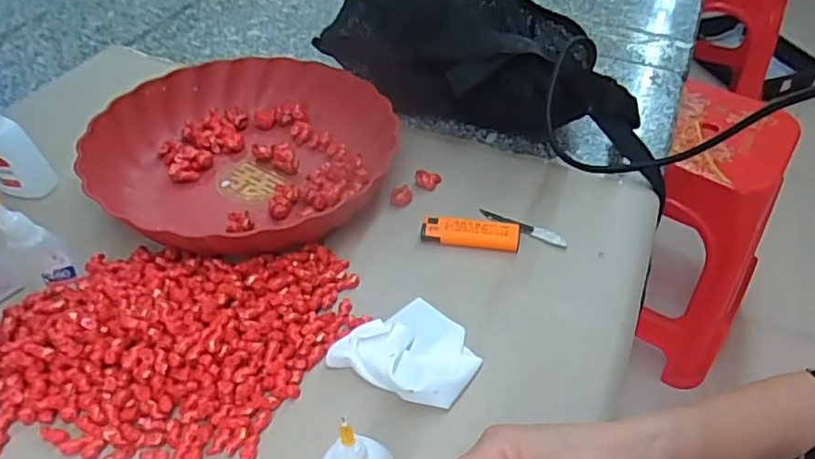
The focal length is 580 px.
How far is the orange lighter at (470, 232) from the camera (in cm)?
48.1
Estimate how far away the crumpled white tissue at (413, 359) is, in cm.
40.4
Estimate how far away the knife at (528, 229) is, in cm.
49.6
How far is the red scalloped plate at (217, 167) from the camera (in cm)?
51.1
